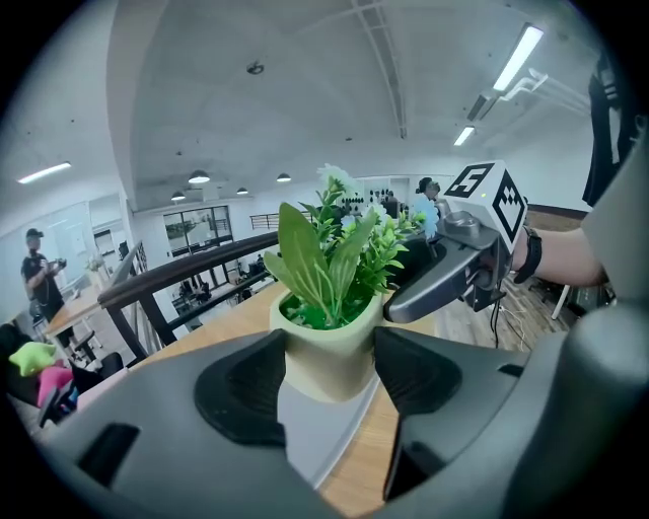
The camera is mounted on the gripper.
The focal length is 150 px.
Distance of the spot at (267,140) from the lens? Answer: 13.1 ft
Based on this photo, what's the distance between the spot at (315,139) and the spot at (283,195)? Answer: 9.7 ft
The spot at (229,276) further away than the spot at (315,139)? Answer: yes
